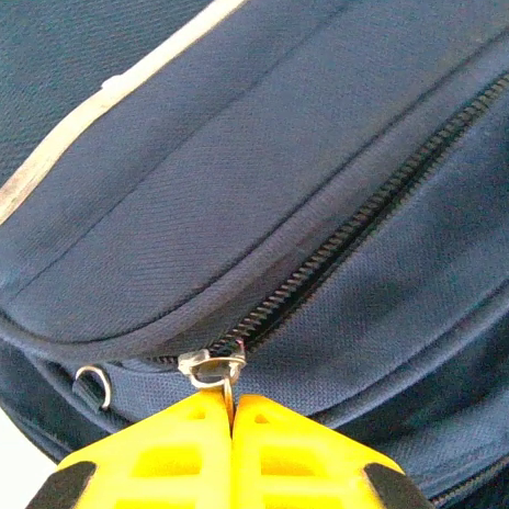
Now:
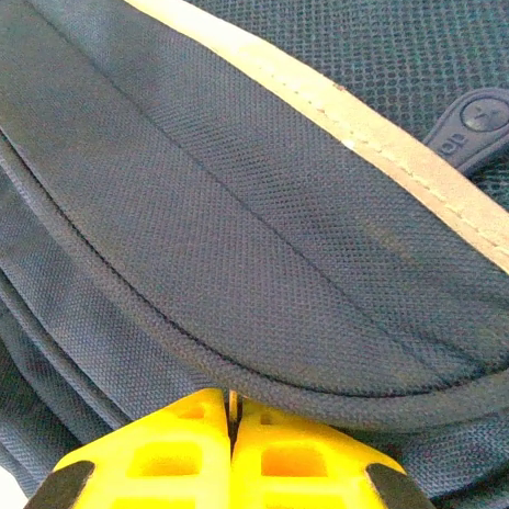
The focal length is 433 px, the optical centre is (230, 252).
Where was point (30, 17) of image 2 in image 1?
out of view
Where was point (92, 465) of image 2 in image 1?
on the gripper
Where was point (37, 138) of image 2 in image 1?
out of view
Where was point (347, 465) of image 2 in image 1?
on the gripper
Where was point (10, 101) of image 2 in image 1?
out of view
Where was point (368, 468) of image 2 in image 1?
on the gripper
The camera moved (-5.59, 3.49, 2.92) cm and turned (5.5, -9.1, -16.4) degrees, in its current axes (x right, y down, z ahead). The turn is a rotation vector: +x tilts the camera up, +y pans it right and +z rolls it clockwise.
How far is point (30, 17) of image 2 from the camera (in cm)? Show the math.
Match in image 1: out of view, so can't triangulate
Depth by eye ≈ 14.2 cm
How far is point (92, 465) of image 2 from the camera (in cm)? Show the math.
Match in image 1: it moves with the camera, so can't triangulate
Depth by eye ≈ 6.3 cm
